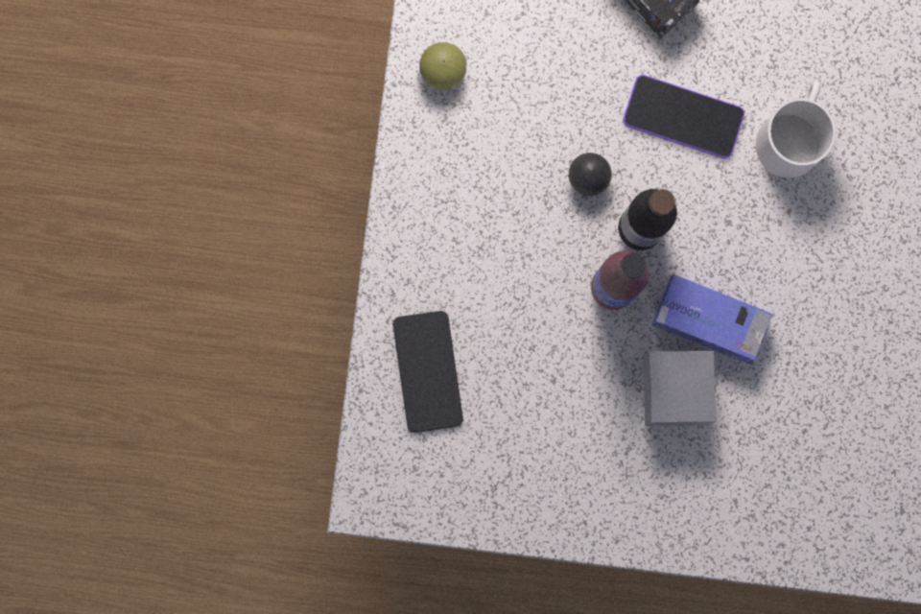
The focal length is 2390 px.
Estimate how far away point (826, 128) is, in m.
3.082
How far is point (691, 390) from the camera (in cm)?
303.2
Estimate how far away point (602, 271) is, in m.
2.972
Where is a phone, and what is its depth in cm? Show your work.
Pixel: (428, 371)
Edge pixels: (419, 314), (436, 429)
Apparent span = √((436 − 419)² + (429 − 314)²) = 116 px
Physical span ≈ 15.0 cm
Distance = focal length × physical span / apparent span = 2390 × 15.0 / 116 = 309.1 cm
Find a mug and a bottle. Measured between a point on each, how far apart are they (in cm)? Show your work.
Mug: at (795, 135), depth ≈ 314.2 cm
Bottle: at (648, 219), depth ≈ 295.1 cm
Difference in the image plane ≈ 23.9 cm
Depth difference = 314.2 − 295.1 = 19.1 cm
Straight-line distance = √(difference in the image plane² + depth difference²) = √(23.9² + 19.1²) = 30.6 cm
